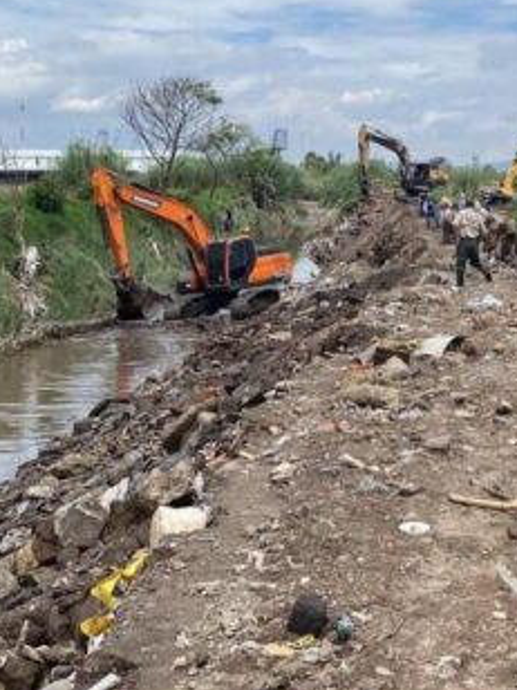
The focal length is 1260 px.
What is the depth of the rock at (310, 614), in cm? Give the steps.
Opposite edges: (287, 616), (330, 616)
Real span ≈ 21.1 cm
Apparent span = 330 − 287 = 43 px
Distance = focal length × real span / apparent span = 1260 × 21.1 / 43 = 618.3 cm
